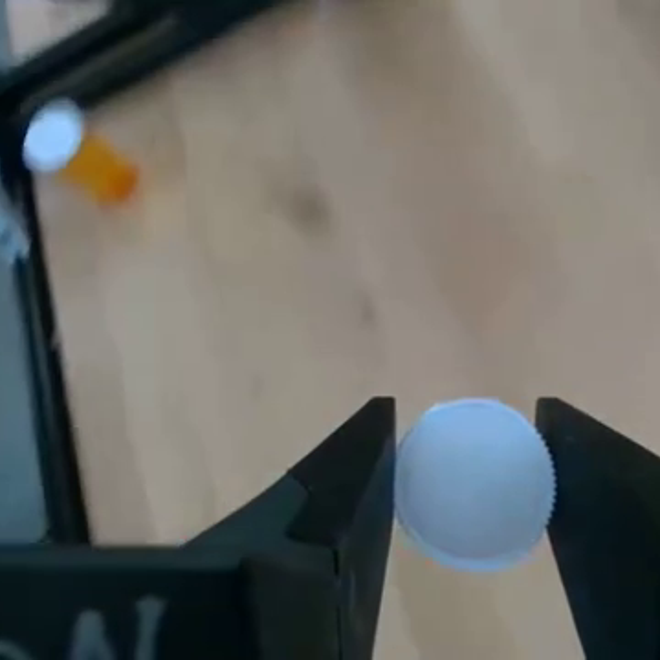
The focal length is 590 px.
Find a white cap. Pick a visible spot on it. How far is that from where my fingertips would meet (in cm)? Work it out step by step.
Where the fingertips would meet: pixel (463, 424), depth ~ 10.9 cm
White cap: pixel (477, 481), depth ~ 9.0 cm
Ahead = object depth - fingertip depth = 9.0 - 10.9 = -1.9 cm
Right of the fingertips ~ 0.0 cm
Down from the fingertips ~ 0.5 cm
Distance = sqrt(ahead**2 + right**2 + down**2) = sqrt((-1.9)**2 + 0.0**2 + 0.5**2) = 2.0 cm
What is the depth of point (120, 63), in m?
0.49
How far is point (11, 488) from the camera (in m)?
0.44
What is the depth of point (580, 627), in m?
0.09
